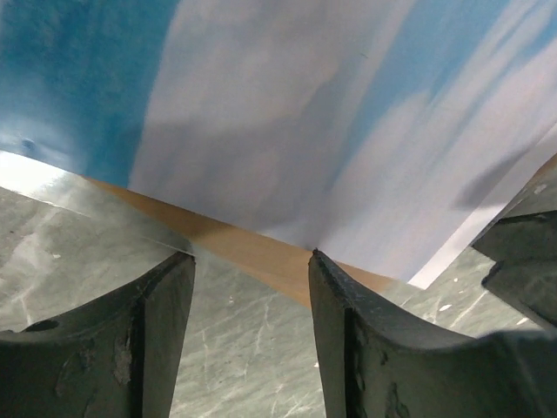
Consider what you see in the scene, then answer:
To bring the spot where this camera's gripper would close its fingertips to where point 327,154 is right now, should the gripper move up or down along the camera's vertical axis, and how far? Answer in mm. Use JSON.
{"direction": "up", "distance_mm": 37}

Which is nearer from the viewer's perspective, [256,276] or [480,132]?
[480,132]

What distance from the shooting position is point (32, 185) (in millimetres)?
111

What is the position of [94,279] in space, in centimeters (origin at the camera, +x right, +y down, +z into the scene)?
(-7.1, 2.7, 14.2)

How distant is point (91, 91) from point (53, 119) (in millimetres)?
14

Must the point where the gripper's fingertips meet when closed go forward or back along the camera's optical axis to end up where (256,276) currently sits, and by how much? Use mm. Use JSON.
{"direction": "forward", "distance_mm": 20}

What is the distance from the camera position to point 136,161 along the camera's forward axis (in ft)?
0.375

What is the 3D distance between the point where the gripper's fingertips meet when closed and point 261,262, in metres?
0.014

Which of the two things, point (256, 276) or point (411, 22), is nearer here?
point (411, 22)

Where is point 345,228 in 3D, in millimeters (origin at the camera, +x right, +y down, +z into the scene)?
(28, 8, 159)

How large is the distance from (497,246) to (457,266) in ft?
0.133

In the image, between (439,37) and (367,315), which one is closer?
(367,315)

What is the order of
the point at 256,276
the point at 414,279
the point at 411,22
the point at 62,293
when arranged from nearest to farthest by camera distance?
the point at 411,22
the point at 62,293
the point at 256,276
the point at 414,279

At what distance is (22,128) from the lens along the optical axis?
9.9 centimetres

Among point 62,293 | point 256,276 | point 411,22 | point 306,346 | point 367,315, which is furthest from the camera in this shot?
point 306,346

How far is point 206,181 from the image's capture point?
0.126 meters

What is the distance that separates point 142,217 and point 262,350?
120 mm

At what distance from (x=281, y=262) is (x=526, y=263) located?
94 mm

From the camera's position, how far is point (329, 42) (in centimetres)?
10.8

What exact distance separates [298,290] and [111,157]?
0.109m

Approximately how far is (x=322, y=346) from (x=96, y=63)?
4.00 inches

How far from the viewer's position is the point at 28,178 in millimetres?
109

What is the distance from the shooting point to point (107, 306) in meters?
0.086

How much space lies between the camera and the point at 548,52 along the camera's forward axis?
5.31 inches

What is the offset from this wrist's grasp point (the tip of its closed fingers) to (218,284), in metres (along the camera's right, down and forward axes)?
(-0.015, 0.015, 0.017)

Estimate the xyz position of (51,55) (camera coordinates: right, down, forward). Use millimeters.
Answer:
(-56, -38, 90)

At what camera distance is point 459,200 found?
17.0cm
